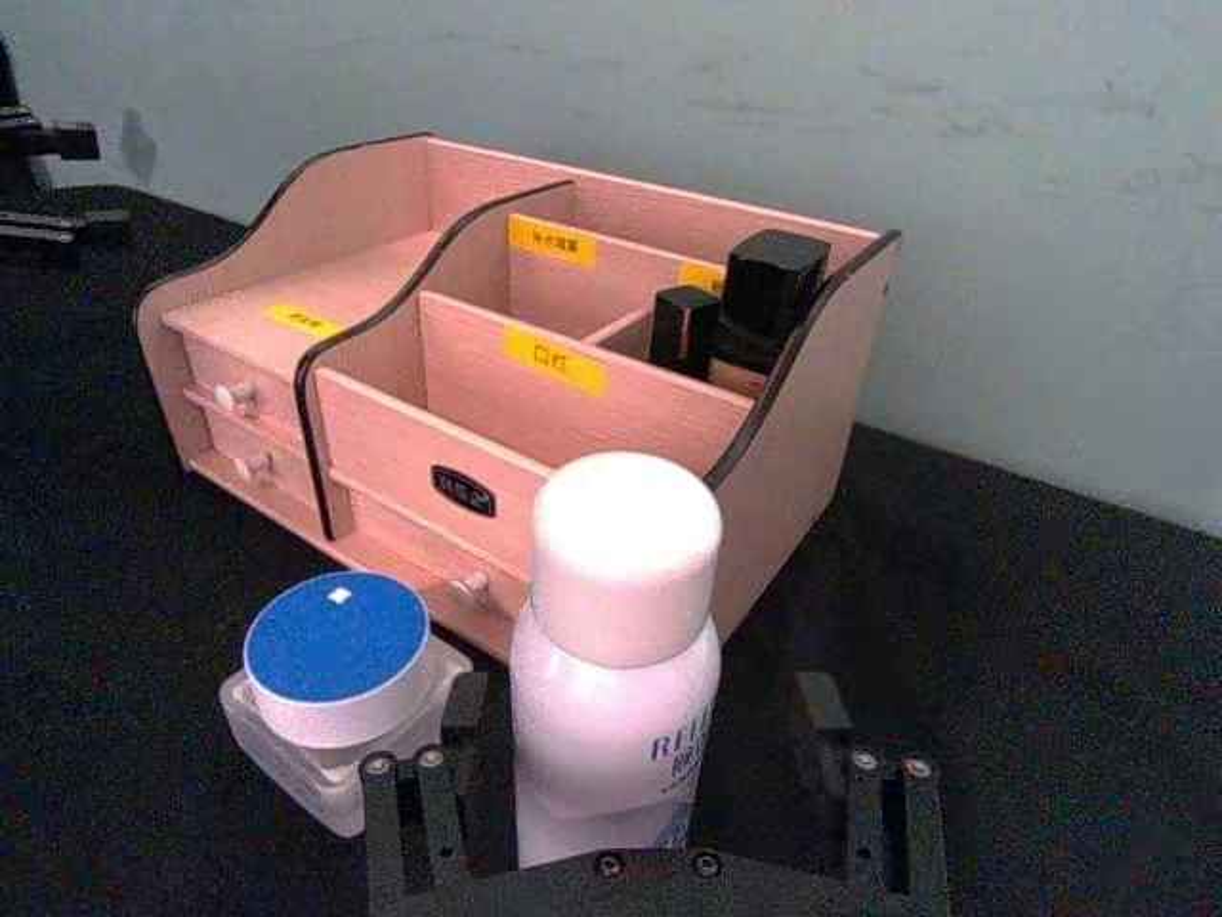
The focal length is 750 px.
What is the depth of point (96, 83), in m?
0.75
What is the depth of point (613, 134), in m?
0.47
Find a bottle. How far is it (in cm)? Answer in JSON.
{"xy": [617, 650], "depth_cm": 13.3}
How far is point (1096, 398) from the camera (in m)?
0.39
